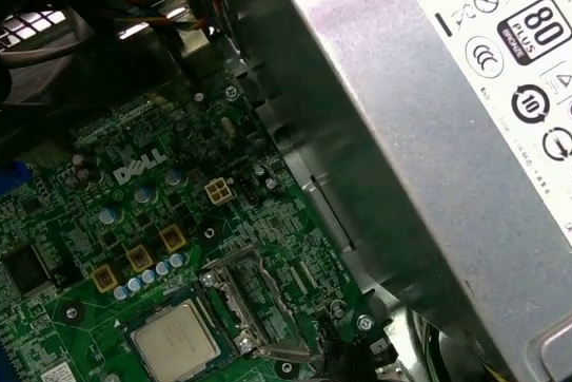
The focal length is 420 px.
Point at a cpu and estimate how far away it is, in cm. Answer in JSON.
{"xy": [175, 342], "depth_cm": 19.4}
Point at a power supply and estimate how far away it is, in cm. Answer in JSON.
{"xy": [493, 111], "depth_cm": 7.0}
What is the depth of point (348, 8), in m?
0.071
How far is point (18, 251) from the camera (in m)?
0.198
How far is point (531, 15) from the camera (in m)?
0.072
